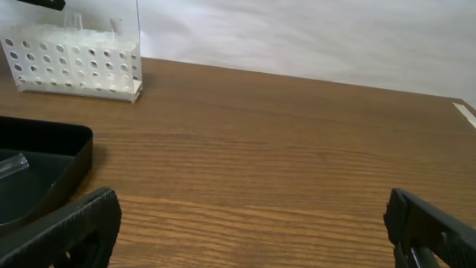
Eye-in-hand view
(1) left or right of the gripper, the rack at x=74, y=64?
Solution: left
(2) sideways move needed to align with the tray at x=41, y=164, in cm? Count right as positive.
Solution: -25
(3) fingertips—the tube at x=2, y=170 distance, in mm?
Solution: 328
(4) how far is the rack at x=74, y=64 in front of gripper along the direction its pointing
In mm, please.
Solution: 305
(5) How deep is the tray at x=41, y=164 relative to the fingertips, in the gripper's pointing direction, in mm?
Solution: 148
